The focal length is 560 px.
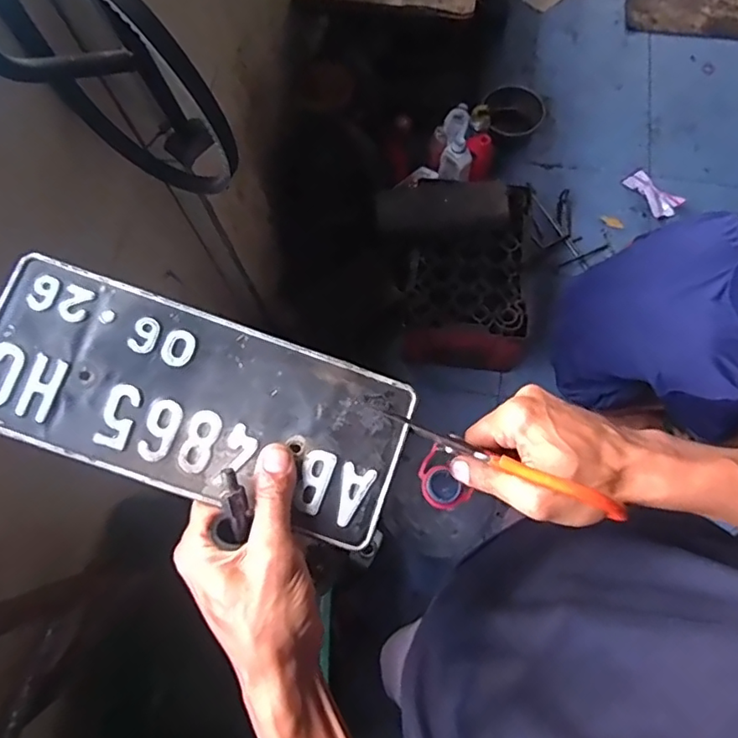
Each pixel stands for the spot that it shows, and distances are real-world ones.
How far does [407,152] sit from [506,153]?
33.1 cm

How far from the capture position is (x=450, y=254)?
1.369 metres

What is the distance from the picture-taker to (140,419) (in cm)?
35.4

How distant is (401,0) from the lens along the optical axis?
1406mm

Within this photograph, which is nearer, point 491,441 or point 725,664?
point 725,664

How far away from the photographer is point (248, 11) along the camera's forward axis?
3.825 ft

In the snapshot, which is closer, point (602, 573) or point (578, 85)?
point (602, 573)

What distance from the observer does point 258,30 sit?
121.1 cm

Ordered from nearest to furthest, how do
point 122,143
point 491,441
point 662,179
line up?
point 491,441, point 122,143, point 662,179

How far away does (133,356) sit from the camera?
0.354m

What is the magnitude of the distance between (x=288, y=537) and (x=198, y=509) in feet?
0.204

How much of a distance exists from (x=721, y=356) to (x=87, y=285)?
1.098 meters

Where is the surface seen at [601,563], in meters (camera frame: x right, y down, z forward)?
(0.176, 0.146, 0.434)

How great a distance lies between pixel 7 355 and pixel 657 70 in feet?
7.632

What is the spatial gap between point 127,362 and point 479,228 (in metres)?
1.132

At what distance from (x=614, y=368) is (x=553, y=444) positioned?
0.963 metres

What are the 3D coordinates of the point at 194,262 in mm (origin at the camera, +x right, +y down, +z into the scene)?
(-354, -217, 1112)

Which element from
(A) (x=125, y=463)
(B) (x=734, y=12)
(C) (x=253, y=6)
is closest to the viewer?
(A) (x=125, y=463)

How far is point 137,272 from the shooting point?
969 mm

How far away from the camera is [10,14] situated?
21.09 inches

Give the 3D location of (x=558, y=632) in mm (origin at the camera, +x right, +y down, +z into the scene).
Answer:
(131, 181, 402)

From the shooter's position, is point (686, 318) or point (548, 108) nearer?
point (686, 318)

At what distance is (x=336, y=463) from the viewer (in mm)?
366
